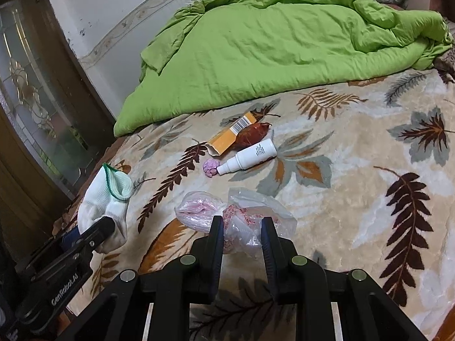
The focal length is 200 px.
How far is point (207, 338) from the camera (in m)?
0.143
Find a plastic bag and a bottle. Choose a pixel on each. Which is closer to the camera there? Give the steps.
Plastic bag: at (246, 207), depth ~ 13.4 cm
Bottle: at (264, 150), depth ~ 29.4 cm
Compare the depths: 13.4 < 29.4
Answer: plastic bag
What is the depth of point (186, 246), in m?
0.238
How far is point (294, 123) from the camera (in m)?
0.355
